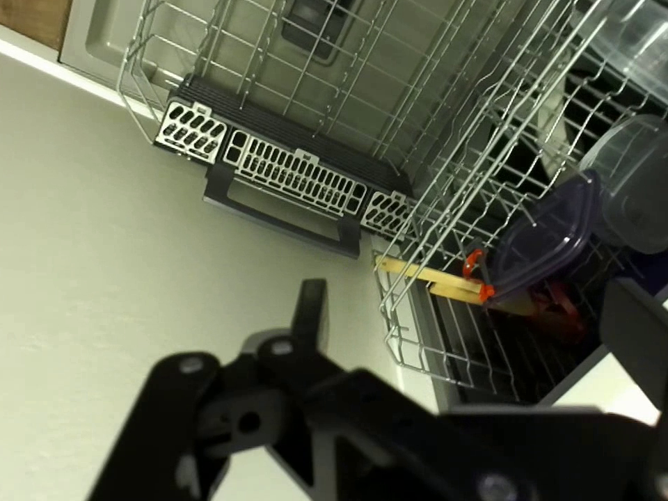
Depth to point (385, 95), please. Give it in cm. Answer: ~101.8 centimeters
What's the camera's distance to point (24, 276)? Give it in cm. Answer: ~67.5 centimeters
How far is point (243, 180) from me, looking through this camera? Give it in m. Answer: ~0.908 meters
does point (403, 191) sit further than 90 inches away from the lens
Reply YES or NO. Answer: NO
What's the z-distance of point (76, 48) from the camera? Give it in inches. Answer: ~36.9 inches
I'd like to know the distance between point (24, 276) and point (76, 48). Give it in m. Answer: ~0.472 meters
